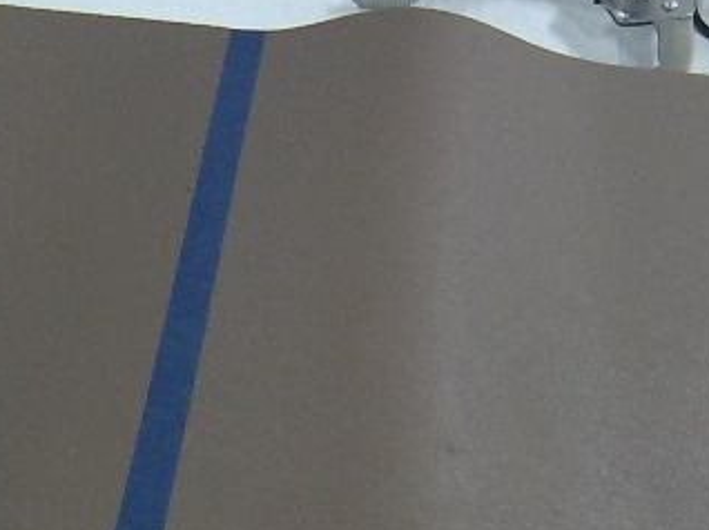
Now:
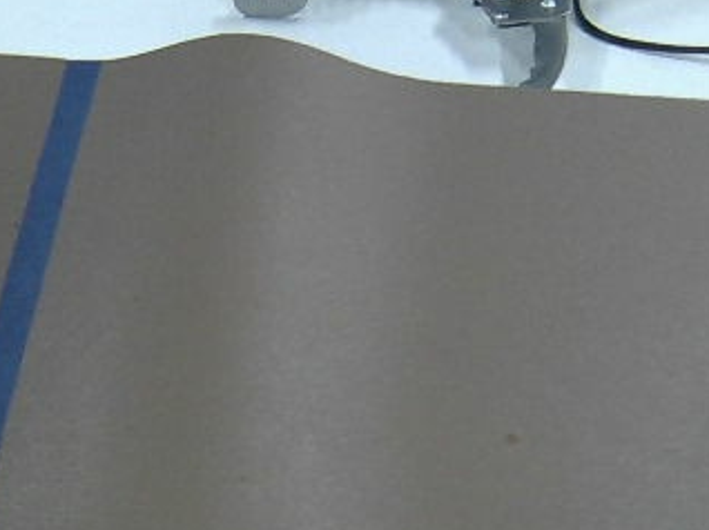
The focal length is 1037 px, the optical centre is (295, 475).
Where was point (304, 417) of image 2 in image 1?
[504, 393]
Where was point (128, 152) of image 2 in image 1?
[302, 122]
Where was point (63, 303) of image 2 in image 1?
[247, 270]
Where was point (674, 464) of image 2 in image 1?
out of view
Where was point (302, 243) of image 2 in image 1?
[488, 218]
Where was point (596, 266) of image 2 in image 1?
out of view
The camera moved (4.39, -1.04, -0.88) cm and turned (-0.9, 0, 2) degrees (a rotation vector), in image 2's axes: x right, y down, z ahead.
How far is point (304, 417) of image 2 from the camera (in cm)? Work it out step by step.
Same point in image 1: (504, 393)
Lens distortion: small
Without the rotation = (504, 393) rotated by (0.9, 0, -2) degrees = (501, 369)
Shift in x = 501 - 304 = 197 px
Pixels from centre = 501 - 295 = 206 px
Depth = (focal length * move right - pixels from centre * move ahead) / shift = (1037 * 4.39 - 206 * (-0.88)) / 197 = (4552.43 - (-181.28)) / 197 = 4733.71 / 197 = 24.0 cm
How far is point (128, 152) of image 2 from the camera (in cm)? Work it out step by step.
Same point in image 1: (302, 122)
Lens distortion: small
Without the rotation = (302, 122) rotated by (0.9, 0, -2) degrees = (289, 104)
Shift in x = 289 - 128 = 161 px
Pixels from centre = 289 - 295 = -6 px
Depth = (focal length * move right - pixels from centre * move ahead) / shift = (1037 * 4.39 - (-6) * (-0.88)) / 161 = (4552.43 - 5.28) / 161 = 4547.15 / 161 = 28.2 cm
